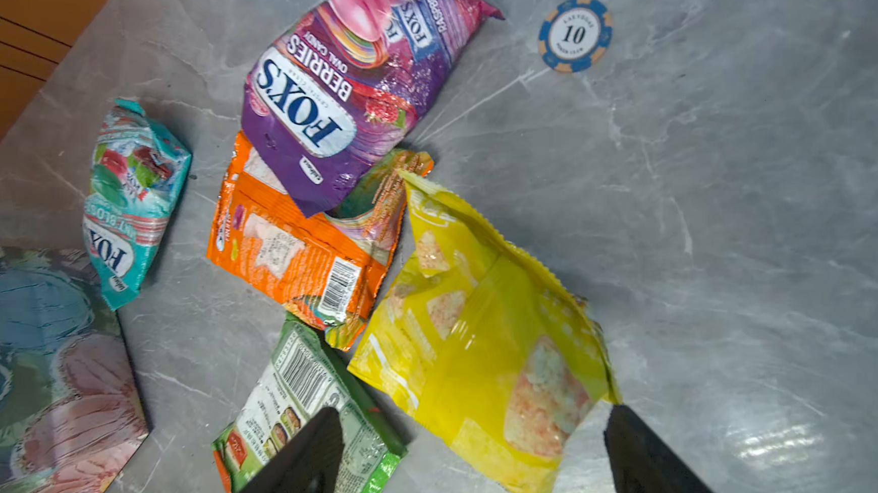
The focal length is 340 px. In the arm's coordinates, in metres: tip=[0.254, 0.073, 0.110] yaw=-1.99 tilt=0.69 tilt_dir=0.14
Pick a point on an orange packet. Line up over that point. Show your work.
Orange packet: at (318, 261)
Going straight down, the gripper lands at: (502, 389)
Error right in the image ≈ -0.131 m
Error up in the image ≈ 0.046 m
Image right, in the arm's axes = (cos(yaw), sin(yaw)) = (cos(-1.99), sin(-1.99)) = (-0.407, -0.913)
Image up, in the arm's axes = (-sin(yaw), cos(yaw)) = (0.913, -0.407)
Move = error right × image right + error up × image up = -0.131 × (-0.407, -0.913) + 0.046 × (0.913, -0.407) = (0.095, 0.101) m
Goal = tip + move = (0.254, 0.073) + (0.095, 0.101) = (0.349, 0.174) m
Distance to move = √(0.095² + 0.101²) = 0.139 m
Already lined up (within 0.02 m)? 0.139 ≥ 0.02, so no
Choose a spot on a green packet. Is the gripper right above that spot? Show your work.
Green packet: at (308, 381)
Going straight down, the gripper lands at: (502, 389)
Error right in the image ≈ -0.153 m
Error up in the image ≈ -0.029 m, after correcting for the viewing angle (in raw pixels, the point is above the landing spot)
Image right, in the arm's axes = (cos(yaw), sin(yaw)) = (cos(-1.99), sin(-1.99)) = (-0.407, -0.913)
Image up, in the arm's axes = (-sin(yaw), cos(yaw)) = (0.913, -0.407)
Move = error right × image right + error up × image up = -0.153 × (-0.407, -0.913) + (-0.029) × (0.913, -0.407) = (0.036, 0.151) m
Goal = tip + move = (0.254, 0.073) + (0.036, 0.151) = (0.290, 0.224) m
Distance to move = √(0.036² + 0.151²) = 0.155 m
Lined up (within 0.02 m)? 0.155 ≥ 0.02, so no
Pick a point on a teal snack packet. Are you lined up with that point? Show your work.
Teal snack packet: at (139, 165)
Going straight down, the gripper lands at: (502, 389)
Error right in the image ≈ -0.343 m
Error up in the image ≈ 0.128 m
Image right, in the arm's axes = (cos(yaw), sin(yaw)) = (cos(-1.99), sin(-1.99)) = (-0.407, -0.913)
Image up, in the arm's axes = (-sin(yaw), cos(yaw)) = (0.913, -0.407)
Move = error right × image right + error up × image up = -0.343 × (-0.407, -0.913) + 0.128 × (0.913, -0.407) = (0.256, 0.261) m
Goal = tip + move = (0.254, 0.073) + (0.256, 0.261) = (0.510, 0.334) m
Distance to move = √(0.256² + 0.261²) = 0.366 m
Lined up (within 0.02 m)? 0.366 ≥ 0.02, so no
